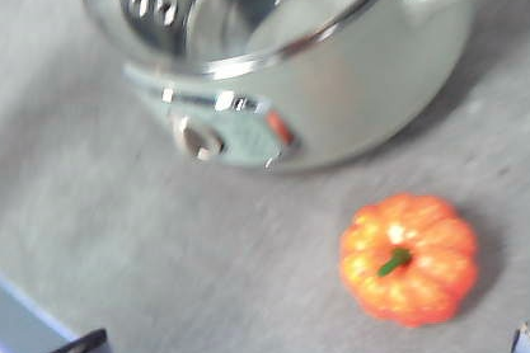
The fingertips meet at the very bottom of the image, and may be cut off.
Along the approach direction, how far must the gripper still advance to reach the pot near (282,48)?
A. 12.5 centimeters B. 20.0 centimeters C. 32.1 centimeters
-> B
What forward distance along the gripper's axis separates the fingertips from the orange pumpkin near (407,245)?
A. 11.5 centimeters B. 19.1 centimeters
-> B
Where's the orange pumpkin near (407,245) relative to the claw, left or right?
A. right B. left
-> A
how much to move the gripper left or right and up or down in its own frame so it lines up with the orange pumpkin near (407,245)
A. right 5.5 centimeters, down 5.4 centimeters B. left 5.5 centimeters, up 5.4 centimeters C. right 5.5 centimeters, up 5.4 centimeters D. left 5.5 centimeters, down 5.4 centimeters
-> A
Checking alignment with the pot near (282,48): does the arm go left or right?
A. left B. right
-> A
